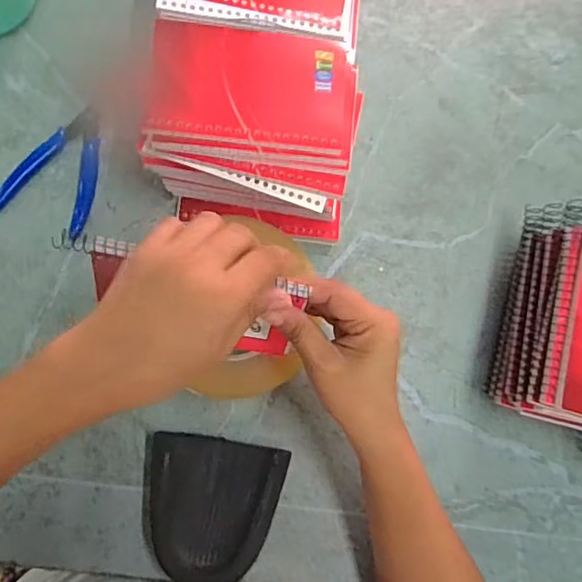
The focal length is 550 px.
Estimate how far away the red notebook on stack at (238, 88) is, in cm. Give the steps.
Endpoints: (150, 76), (353, 102)
Physical span ≈ 13.5 cm
Span in the image = √((353 - 150)² + (102 - 76)²) = 205 px
Depth = focal length × physical span / span in the image = 550 × 13.5 / 205 = 36.2 cm
